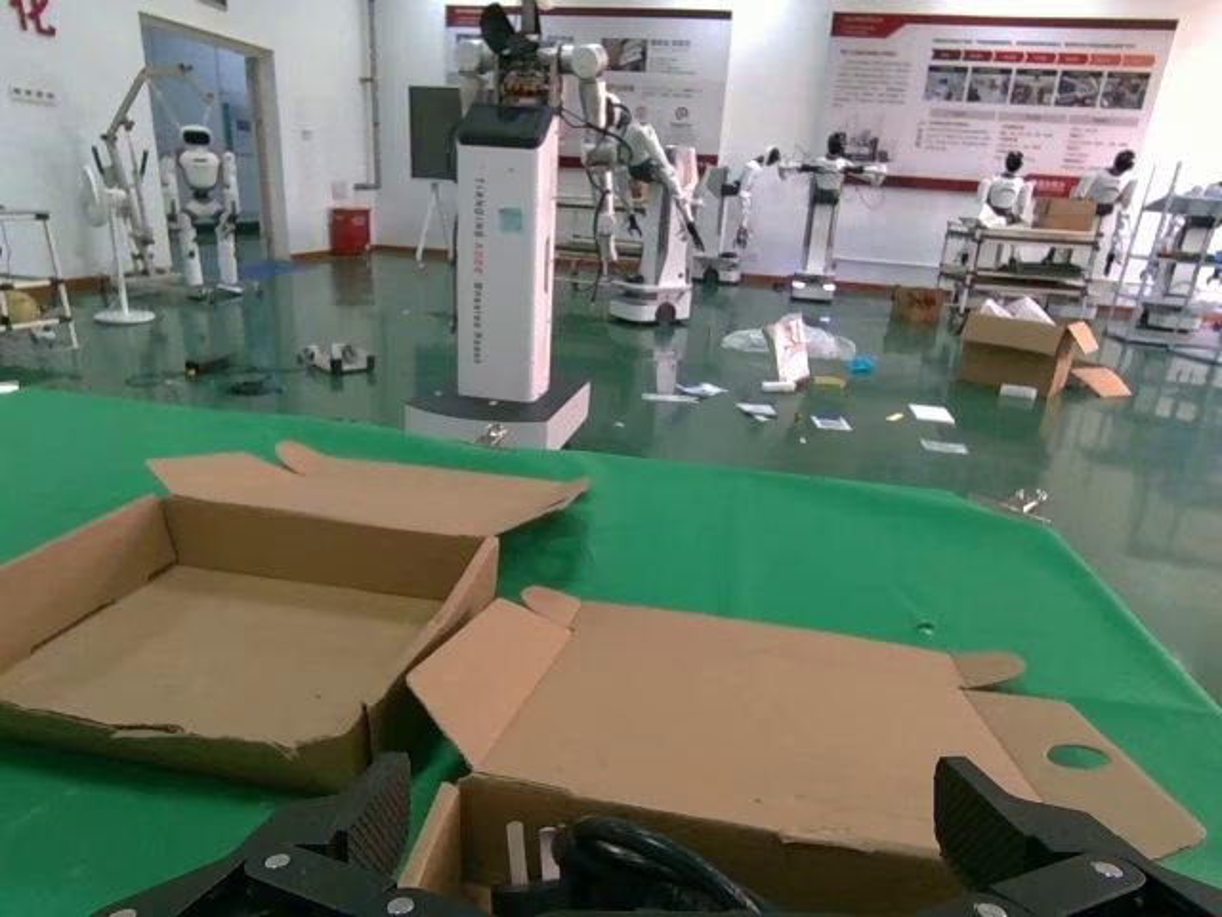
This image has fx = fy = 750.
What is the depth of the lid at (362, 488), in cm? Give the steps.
Actual size: about 30.8 cm
Edges: (150, 461), (549, 512)
Size in the image = sqrt((549 - 150)^2 + (512 - 461)^2) = 402 px
Depth = focal length * actual size / size in the image = 750 * 30.8 / 402 = 57.5 cm
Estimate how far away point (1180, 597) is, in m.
2.226
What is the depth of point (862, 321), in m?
6.183
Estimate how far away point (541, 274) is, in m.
2.606
